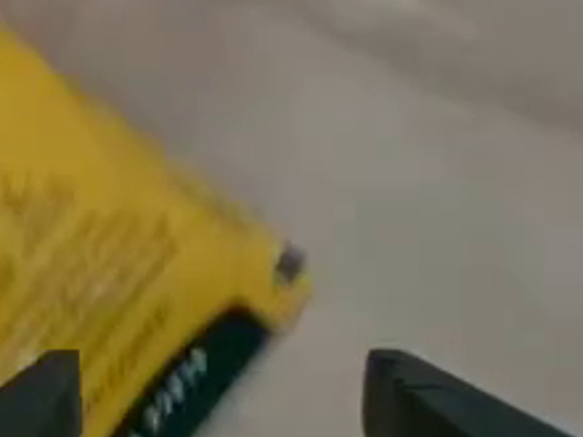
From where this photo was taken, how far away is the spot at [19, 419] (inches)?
About 3.1 inches
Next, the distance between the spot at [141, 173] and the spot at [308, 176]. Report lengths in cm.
About 2.5 centimeters
